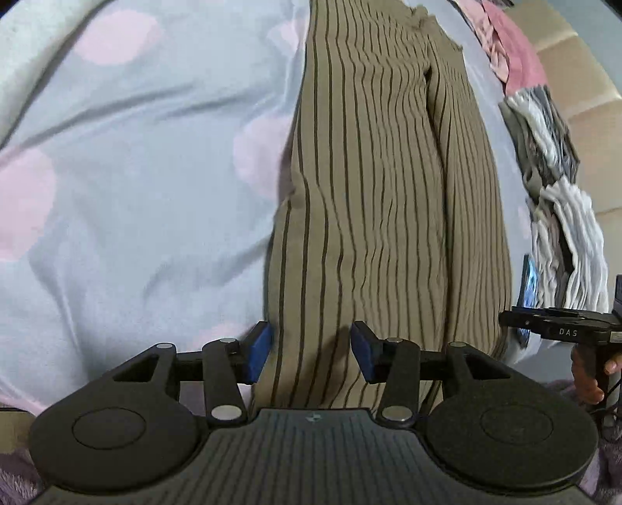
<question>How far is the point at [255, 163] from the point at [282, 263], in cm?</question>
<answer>roughly 6.3 cm</answer>
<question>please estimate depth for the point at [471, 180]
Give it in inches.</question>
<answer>roughly 12.0 in</answer>
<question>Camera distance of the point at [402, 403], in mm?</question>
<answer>roughly 62 mm</answer>
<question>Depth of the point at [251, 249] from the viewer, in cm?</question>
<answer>roughly 15.8 cm</answer>
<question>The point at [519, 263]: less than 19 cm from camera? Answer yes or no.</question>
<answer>no</answer>
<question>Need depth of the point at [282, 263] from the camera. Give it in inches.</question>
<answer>roughly 6.5 in</answer>
